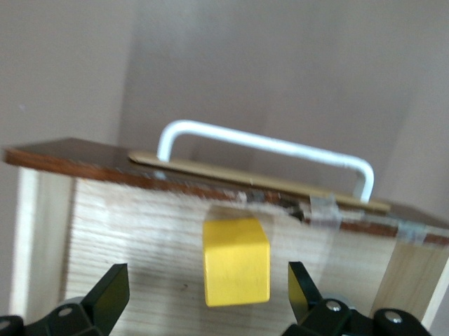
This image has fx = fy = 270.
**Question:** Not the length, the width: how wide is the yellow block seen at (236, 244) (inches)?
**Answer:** 1.9 inches

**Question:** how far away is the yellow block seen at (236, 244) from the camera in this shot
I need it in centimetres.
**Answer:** 19.6 centimetres

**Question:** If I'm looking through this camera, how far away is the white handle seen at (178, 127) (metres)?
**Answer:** 0.188 metres

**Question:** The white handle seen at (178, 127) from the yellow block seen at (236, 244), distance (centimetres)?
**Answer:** 9.3 centimetres

